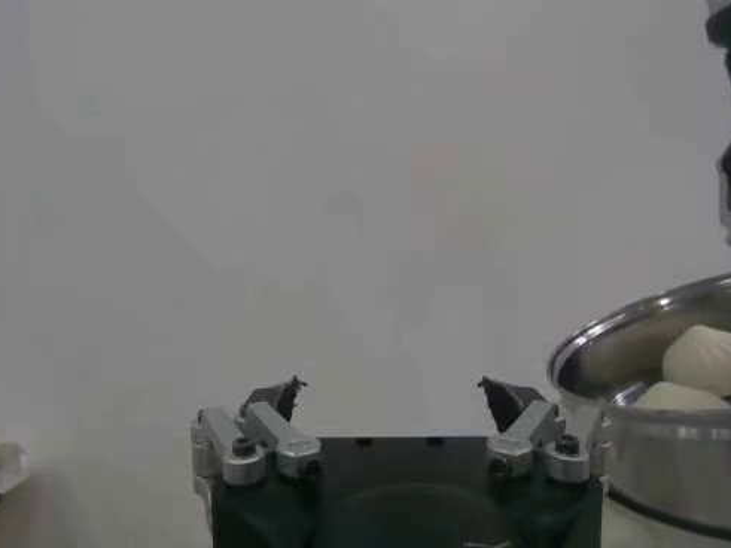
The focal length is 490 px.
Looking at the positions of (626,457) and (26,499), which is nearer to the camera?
(626,457)

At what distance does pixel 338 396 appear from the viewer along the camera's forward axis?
64.8 centimetres

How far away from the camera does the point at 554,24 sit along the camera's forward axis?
0.624 metres

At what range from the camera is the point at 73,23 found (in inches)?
24.05

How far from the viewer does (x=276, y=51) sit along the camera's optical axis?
0.620 m

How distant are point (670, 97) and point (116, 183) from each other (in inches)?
28.52

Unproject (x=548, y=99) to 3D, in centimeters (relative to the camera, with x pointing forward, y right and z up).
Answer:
(63.0, 23.6, 22.5)

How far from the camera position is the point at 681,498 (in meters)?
0.275

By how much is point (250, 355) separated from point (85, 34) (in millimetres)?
455

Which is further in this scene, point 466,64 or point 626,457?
point 466,64

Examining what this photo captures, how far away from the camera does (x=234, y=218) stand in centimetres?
63.0

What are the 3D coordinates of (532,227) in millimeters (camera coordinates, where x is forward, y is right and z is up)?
(640, 218, 61)

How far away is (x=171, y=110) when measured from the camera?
62.1cm

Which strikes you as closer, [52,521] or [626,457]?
[626,457]

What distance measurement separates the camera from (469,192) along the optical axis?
2.085 feet

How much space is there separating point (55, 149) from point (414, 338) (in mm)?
521

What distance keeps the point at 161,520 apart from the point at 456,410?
423 mm

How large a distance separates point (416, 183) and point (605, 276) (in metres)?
0.279

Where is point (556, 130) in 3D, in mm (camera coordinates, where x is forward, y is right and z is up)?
(632, 247, 186)

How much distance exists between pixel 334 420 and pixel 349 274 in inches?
7.68

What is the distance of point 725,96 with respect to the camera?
0.633 m
